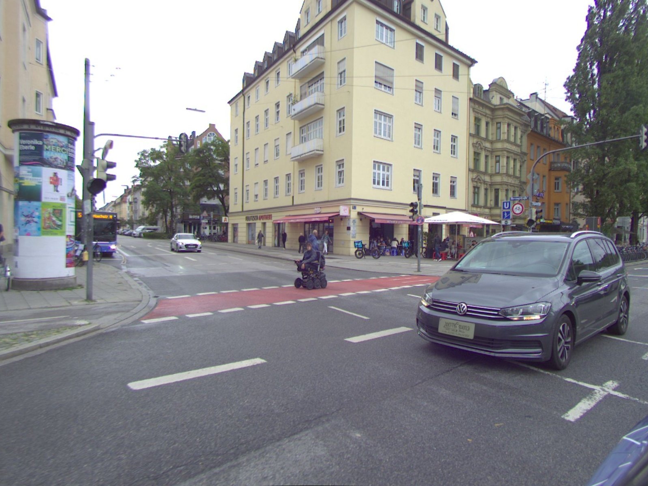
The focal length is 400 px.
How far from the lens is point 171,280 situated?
12765 millimetres

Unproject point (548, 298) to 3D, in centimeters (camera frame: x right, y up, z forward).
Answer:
(261, -62, 475)

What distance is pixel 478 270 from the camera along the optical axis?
5654 millimetres

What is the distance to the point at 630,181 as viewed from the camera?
4004 cm

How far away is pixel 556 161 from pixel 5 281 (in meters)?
58.0

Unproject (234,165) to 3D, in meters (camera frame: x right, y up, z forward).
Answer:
(-11.26, 9.42, 49.94)

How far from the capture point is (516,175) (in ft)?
140

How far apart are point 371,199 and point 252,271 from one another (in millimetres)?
15153

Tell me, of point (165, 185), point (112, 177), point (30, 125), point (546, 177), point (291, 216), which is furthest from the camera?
point (165, 185)

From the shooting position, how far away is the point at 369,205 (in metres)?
29.3

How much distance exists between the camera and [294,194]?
3583 cm

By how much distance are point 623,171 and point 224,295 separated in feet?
144

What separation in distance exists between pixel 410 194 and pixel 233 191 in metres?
25.3

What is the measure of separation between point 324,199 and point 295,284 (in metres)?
19.4

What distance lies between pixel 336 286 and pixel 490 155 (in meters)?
35.6

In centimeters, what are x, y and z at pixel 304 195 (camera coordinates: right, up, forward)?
(-166, 389, 3417)

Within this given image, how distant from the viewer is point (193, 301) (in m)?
9.13

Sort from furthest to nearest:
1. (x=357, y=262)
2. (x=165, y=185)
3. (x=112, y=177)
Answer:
(x=165, y=185) > (x=357, y=262) > (x=112, y=177)

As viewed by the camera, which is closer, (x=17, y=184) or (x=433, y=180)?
(x=17, y=184)

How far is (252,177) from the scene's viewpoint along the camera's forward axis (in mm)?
44857

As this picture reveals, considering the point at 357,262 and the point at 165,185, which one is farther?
the point at 165,185

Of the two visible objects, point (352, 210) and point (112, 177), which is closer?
point (112, 177)

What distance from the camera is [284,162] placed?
37.8 meters
